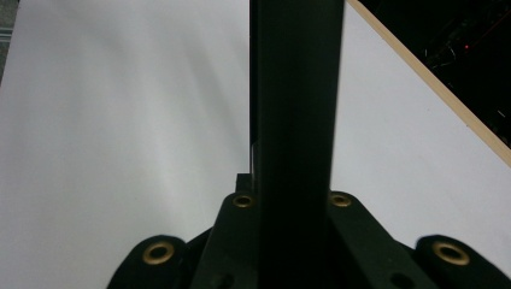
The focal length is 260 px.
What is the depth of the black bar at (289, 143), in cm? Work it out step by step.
Actual size ≈ 1.2 cm
Endpoints: (259, 143), (332, 143)
Apparent size = 332 − 259 = 73 px
Distance = focal length × actual size ÷ apparent size = 260 × 1.2 ÷ 73 = 4.3 cm
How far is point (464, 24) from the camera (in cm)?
153.0
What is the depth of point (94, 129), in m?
0.193
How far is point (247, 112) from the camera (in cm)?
24.9
